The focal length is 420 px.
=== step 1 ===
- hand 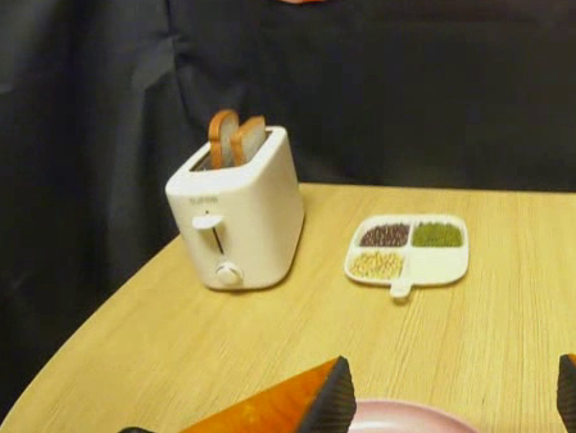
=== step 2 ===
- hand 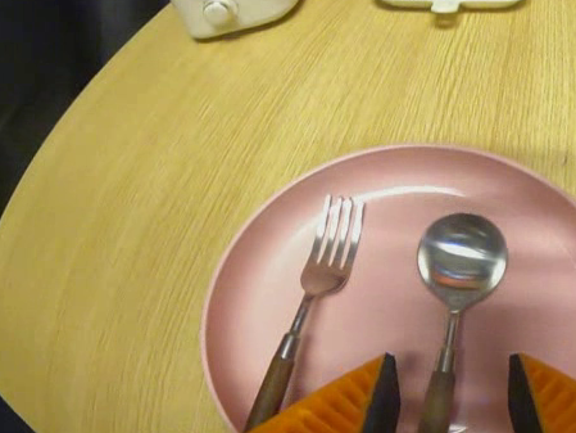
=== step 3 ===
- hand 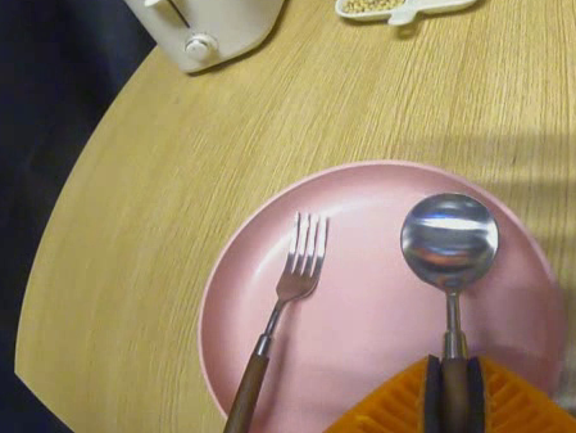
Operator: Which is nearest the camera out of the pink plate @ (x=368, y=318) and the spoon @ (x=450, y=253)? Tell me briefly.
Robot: The spoon is in front.
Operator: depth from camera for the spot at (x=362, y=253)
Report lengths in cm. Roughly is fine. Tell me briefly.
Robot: Looks like 25 centimeters.
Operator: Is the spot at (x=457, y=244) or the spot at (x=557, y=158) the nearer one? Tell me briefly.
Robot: Pretty sure it's the spot at (x=457, y=244).
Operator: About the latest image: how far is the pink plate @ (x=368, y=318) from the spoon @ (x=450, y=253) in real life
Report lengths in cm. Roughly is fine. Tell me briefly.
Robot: Around 9 centimeters, point to point.
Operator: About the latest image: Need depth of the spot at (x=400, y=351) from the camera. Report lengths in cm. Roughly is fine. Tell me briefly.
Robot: It's about 21 centimeters away.
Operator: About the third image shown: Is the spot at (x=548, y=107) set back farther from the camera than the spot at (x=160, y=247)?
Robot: No.
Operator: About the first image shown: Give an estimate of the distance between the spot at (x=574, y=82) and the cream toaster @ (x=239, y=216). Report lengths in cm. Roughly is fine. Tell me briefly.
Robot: Around 58 centimeters, point to point.
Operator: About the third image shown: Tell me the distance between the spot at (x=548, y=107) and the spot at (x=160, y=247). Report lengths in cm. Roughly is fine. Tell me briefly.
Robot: 33 centimeters or so.
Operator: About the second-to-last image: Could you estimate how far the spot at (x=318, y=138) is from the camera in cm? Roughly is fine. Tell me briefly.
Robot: Depth: 29 centimeters.
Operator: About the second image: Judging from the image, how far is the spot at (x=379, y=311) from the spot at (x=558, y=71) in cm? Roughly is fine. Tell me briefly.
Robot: They're about 24 centimeters apart.
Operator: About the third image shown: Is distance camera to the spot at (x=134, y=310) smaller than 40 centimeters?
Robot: Yes.
